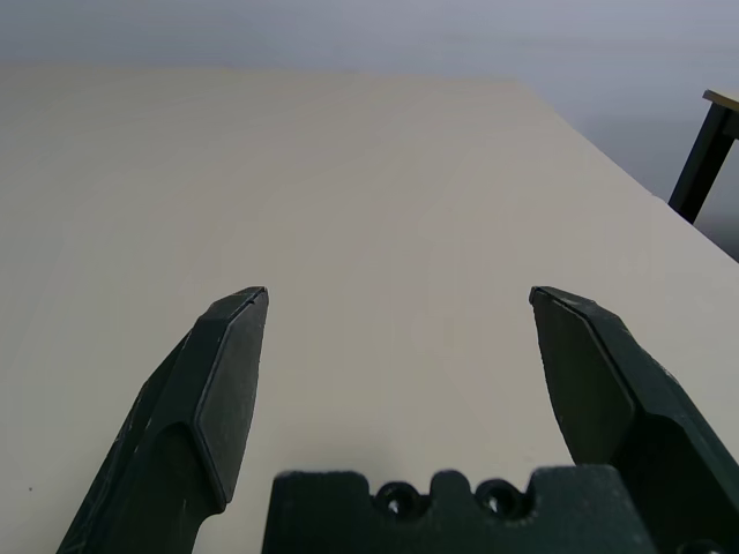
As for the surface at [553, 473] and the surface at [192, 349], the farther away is the surface at [192, 349].
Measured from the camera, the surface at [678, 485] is seven centimetres away.
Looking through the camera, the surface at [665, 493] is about seven centimetres away.
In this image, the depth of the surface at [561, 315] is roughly eleven centimetres.
